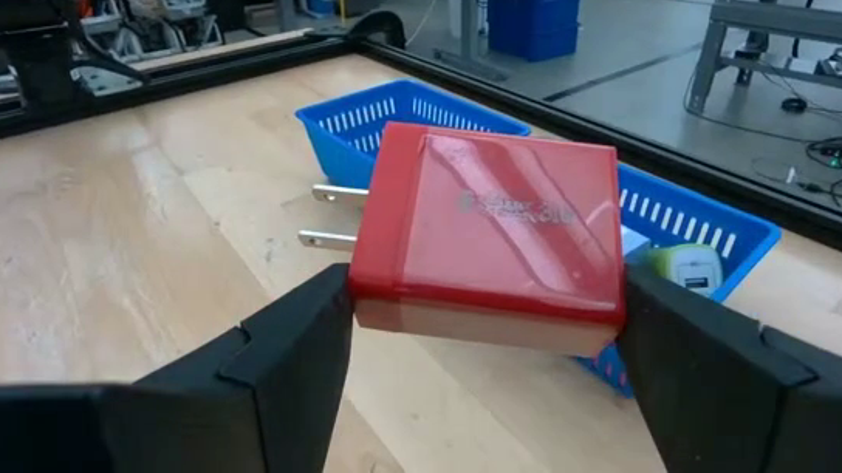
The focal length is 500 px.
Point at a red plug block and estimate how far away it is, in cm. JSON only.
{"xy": [488, 265], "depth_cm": 9.6}
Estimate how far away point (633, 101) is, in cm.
277.4
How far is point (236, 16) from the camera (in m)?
3.09
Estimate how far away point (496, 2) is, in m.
3.27
